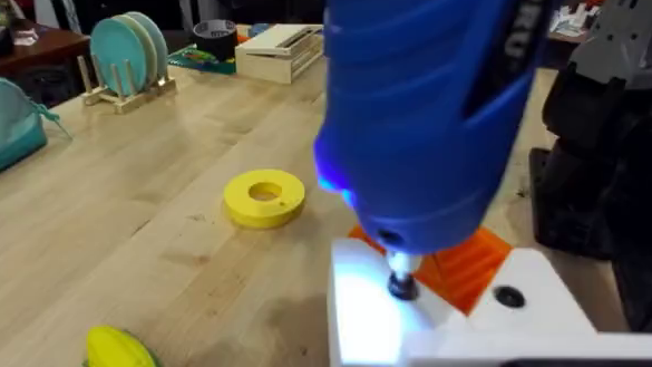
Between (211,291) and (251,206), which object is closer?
(211,291)

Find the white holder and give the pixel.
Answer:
(450, 329)

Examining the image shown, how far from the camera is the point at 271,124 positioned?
24.31 inches

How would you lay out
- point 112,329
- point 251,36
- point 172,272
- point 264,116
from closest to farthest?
1. point 112,329
2. point 172,272
3. point 264,116
4. point 251,36

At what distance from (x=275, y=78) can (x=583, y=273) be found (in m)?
0.571

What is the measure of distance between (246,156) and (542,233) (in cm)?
35.8

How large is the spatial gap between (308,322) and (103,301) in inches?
6.93

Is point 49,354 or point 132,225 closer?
point 49,354

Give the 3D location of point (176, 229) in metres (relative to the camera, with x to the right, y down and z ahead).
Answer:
(-0.156, 0.048, 0.419)

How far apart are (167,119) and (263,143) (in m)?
0.168

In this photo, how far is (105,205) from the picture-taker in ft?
1.458

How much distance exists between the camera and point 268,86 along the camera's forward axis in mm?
741

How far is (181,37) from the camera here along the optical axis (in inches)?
109.24

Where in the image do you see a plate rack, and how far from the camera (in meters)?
[129,102], 0.633 meters

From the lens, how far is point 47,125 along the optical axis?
1.925 feet

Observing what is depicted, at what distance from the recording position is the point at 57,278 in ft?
1.174

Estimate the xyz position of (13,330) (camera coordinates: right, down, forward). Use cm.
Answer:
(-24.8, 11.7, 31.4)

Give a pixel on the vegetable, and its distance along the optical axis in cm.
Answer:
(123, 357), 26.7 cm

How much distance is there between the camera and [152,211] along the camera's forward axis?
17.28 inches

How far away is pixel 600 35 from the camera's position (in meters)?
0.372
